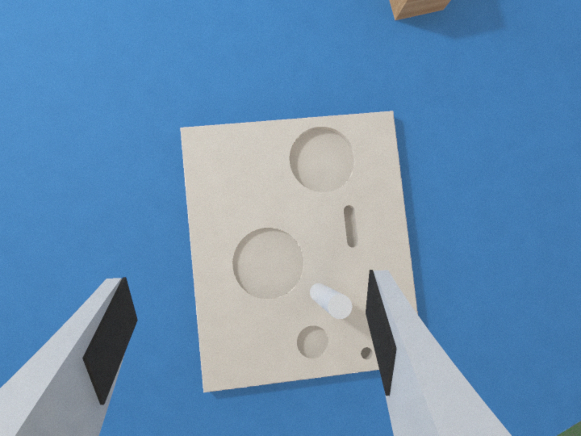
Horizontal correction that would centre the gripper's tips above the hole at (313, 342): 2.1in
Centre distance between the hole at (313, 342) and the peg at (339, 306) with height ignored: 1.1in
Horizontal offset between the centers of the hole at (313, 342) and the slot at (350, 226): 2.8in
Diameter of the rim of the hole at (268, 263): 1.6in
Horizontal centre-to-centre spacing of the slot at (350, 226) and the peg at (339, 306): 1.7in
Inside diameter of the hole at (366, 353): 0.3in
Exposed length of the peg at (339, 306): 2.5in
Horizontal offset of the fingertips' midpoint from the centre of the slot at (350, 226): 2.5in
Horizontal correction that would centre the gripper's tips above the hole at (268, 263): 0.4in
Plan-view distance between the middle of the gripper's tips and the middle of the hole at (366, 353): 3.2in
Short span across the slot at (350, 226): 0.3in
